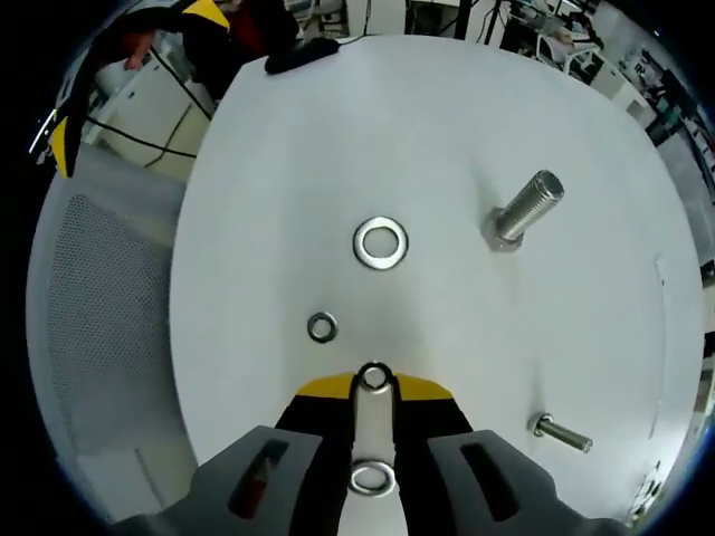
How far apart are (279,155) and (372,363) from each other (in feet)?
0.588

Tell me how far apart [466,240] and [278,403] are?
0.546ft

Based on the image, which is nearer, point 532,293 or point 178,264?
point 532,293

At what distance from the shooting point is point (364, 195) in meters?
0.162

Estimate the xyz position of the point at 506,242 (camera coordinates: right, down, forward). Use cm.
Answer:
(9.4, -2.1, 13.8)

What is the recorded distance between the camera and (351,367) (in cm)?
13.6

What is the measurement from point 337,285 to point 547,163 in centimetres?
23.2

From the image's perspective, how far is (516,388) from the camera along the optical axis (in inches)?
4.89

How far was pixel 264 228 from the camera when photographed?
0.528 ft

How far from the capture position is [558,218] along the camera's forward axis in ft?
0.497

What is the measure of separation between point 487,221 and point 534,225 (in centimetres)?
4.6

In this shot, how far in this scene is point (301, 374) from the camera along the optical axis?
0.136 meters

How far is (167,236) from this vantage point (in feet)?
0.553

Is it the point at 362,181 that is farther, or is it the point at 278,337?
the point at 362,181

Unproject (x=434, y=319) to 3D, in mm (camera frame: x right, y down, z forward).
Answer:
(42, 28, 140)

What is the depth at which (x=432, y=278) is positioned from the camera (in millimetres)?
146

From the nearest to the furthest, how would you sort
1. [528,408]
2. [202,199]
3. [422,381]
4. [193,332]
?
[422,381] → [528,408] → [193,332] → [202,199]

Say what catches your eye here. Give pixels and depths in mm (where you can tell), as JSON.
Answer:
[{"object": "small silver steel washer", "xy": [374, 379], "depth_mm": 133}, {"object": "thin small silver bolt", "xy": [561, 433]}]
